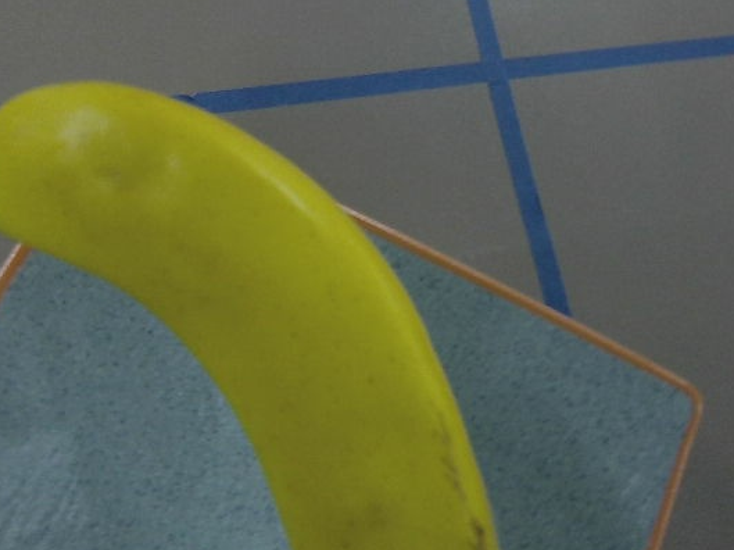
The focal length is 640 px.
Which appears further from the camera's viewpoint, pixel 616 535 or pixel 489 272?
pixel 489 272

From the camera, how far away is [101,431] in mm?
189

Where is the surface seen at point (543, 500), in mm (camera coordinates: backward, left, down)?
(-201, -55, 70)

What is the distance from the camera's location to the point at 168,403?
0.638 feet

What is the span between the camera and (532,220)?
0.908 feet

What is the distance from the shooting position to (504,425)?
0.674ft

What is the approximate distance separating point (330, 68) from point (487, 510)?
8.04 inches

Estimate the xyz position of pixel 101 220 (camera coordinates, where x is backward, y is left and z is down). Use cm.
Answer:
(-12.8, 5.3, -1.1)

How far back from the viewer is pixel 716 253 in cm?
28.6

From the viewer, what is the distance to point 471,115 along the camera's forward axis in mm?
282

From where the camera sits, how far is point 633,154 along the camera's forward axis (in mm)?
289

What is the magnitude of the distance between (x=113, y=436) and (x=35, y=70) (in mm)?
158

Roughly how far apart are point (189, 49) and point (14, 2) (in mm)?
73

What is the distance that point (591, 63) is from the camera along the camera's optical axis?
0.29m

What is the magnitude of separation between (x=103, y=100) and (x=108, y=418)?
10.1 centimetres

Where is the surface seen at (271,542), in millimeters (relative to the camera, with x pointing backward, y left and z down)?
(-194, 29, 80)

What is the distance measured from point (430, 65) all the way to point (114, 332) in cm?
17.6

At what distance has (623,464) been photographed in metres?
0.20

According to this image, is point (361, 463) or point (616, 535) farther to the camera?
point (616, 535)

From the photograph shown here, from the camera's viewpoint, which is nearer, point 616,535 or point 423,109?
point 616,535

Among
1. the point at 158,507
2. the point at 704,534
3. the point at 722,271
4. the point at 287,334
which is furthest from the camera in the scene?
the point at 722,271

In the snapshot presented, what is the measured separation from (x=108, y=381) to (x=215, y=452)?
38 millimetres

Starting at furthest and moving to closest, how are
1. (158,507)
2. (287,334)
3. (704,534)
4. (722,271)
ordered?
(722,271) → (704,534) → (158,507) → (287,334)
